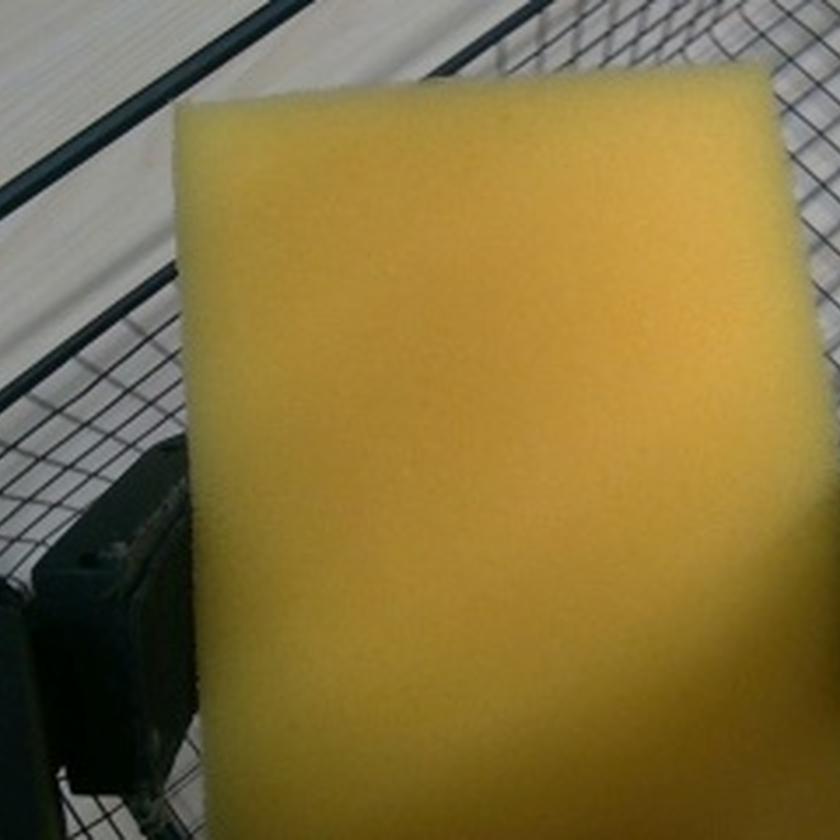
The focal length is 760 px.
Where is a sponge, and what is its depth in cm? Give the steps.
Pixel: (526, 610)
Endpoints: (195, 484), (838, 450)
Size in pixels = sqrt((838 - 195)^2 + (484 - 450)^2) = 644 px
Physical size ≈ 6.7 cm
Distance = focal length * physical size / size in pixels = 760 * 6.7 / 644 = 7.9 cm
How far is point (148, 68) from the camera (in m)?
0.260
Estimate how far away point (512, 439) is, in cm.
7.7
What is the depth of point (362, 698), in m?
0.074
